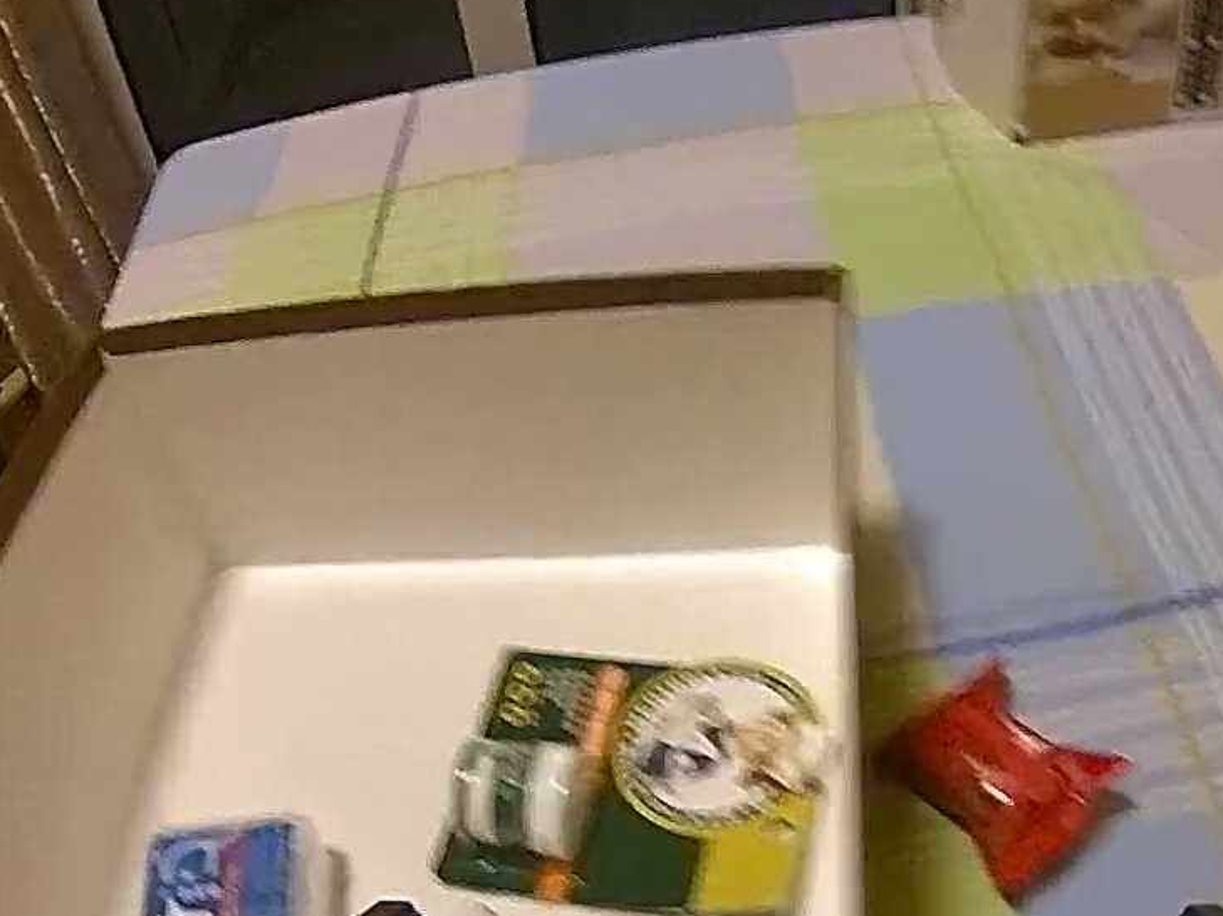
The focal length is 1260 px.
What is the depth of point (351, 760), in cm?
39.0
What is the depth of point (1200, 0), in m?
0.555
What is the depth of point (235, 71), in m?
2.338
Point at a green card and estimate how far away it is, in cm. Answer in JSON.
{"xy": [646, 789], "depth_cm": 37.7}
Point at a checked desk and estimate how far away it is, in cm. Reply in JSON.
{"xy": [1166, 351], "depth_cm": 49.7}
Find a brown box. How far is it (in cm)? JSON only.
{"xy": [495, 487], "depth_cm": 41.4}
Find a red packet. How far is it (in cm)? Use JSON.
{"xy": [1005, 772], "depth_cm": 35.0}
